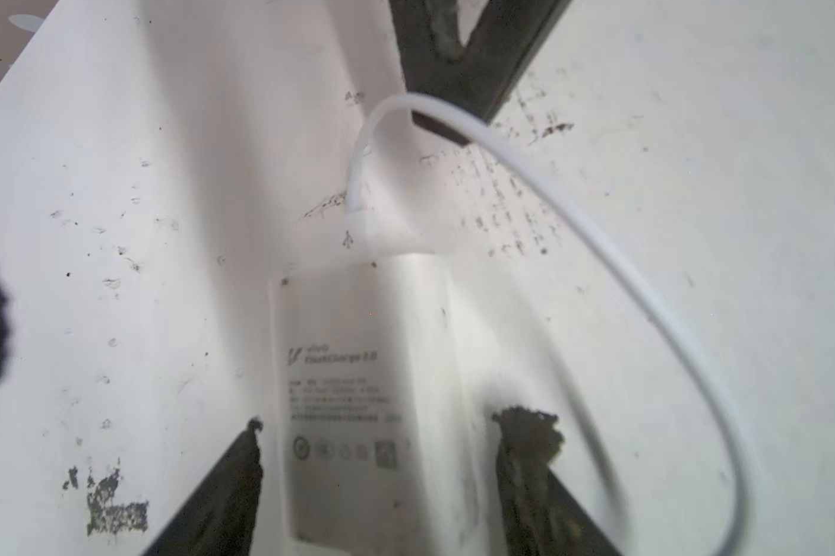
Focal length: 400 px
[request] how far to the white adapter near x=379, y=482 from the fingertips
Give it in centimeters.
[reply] 1.0 cm
